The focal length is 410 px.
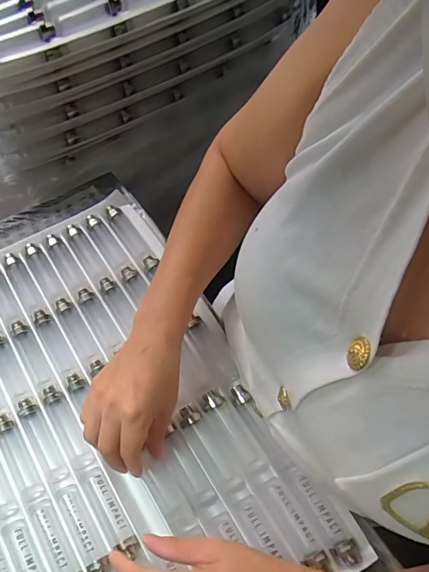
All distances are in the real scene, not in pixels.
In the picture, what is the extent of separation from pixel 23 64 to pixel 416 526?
1.789 ft

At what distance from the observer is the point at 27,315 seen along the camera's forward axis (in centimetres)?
41.8

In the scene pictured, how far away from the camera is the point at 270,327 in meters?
0.304

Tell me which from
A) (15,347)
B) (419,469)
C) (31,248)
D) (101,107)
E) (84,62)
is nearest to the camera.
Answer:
(419,469)

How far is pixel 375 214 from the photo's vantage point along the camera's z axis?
0.812 feet

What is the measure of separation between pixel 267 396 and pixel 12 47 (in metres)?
0.450

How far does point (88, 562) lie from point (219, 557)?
12.0 cm

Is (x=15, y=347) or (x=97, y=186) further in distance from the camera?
(x=97, y=186)

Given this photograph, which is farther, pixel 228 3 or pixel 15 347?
pixel 228 3

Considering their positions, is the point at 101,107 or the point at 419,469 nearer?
the point at 419,469

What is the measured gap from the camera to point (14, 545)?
11.73 inches

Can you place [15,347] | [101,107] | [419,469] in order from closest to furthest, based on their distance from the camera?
[419,469] < [15,347] < [101,107]

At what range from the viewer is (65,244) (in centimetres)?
47.0

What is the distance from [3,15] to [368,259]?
0.485m

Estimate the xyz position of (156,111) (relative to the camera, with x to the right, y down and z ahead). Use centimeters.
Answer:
(-8.8, -23.5, 62.0)

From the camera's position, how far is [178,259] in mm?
384

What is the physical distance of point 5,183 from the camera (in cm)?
53.5

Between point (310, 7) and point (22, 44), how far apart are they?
46.5cm

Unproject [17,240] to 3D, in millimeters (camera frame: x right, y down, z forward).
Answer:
(-244, -54, 487)

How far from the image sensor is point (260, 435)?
0.389 meters

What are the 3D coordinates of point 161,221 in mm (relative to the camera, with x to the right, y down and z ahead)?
(-93, -98, 702)

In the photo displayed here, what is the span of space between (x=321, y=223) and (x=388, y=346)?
0.080m

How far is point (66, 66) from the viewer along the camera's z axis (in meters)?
0.498
